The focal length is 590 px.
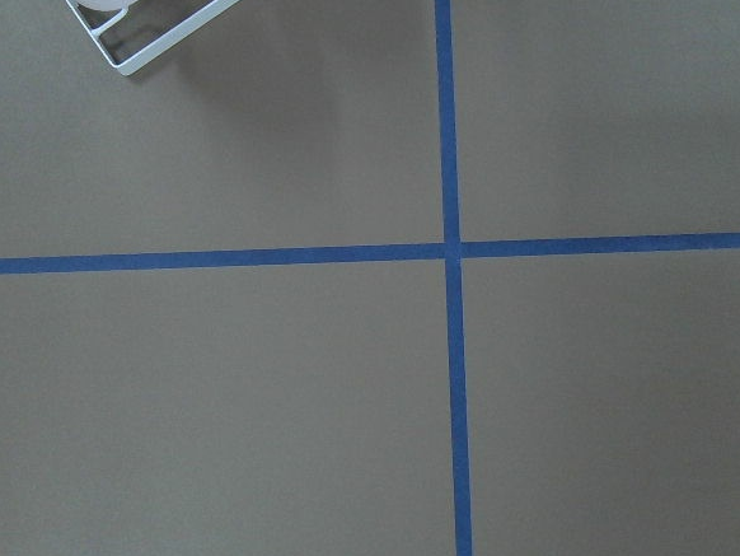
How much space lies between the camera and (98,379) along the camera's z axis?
1.228 ft

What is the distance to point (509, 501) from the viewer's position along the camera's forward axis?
366 millimetres

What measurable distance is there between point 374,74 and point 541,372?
0.214 meters

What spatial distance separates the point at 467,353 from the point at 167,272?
0.642 feet

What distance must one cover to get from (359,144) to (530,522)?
258 millimetres

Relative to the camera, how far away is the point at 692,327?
0.366 meters

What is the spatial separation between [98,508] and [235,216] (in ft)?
0.669

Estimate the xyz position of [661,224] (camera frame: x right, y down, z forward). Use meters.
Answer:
(0.181, -0.033, 0.368)

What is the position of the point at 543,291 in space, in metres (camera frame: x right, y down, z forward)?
(0.108, 0.009, 0.369)

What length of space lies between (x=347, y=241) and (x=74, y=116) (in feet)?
0.635

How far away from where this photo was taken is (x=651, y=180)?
36.9 cm

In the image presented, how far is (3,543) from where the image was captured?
0.373 metres

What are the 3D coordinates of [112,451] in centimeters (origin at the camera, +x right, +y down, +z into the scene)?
(-16.3, 11.0, 37.3)

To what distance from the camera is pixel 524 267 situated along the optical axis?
36.9 cm

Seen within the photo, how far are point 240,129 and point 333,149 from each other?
6.1 cm

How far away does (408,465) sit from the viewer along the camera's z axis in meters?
0.368

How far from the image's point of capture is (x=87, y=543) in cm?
37.2

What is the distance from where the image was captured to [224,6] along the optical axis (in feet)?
1.229
